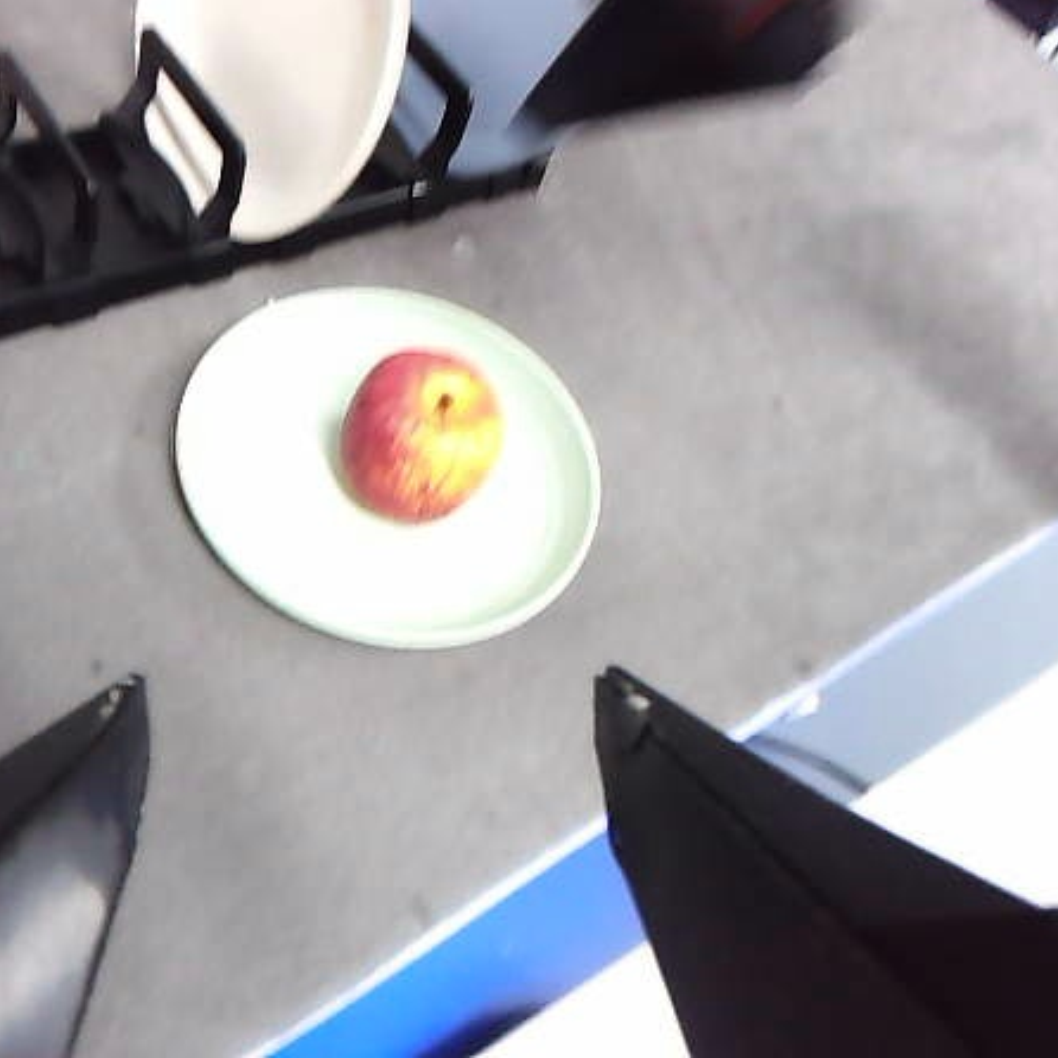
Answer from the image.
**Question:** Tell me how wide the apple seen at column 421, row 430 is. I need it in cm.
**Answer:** About 6.7 cm.

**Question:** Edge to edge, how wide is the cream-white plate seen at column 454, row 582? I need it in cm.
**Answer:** I'd put it at 20.2 cm.

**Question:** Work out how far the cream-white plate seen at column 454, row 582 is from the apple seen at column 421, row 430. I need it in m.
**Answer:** My estimate is 0.075 m.

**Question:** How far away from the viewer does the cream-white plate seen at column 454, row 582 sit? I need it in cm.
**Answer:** About 48.9 cm.

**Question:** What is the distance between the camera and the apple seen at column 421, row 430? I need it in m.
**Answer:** Looks like 0.460 m.

